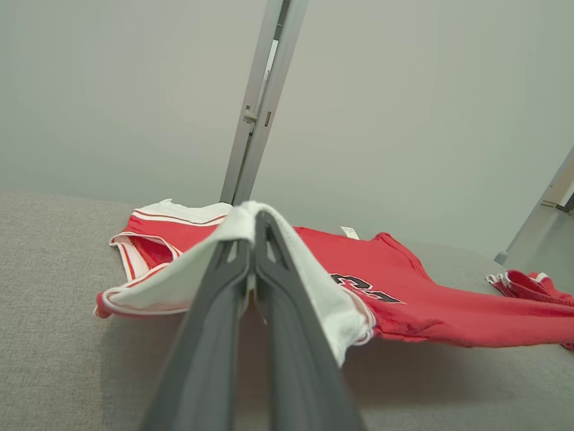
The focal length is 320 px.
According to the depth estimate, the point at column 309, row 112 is 766 mm from the camera.
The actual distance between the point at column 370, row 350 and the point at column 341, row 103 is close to 603 mm.
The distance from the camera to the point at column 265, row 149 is 778 mm.
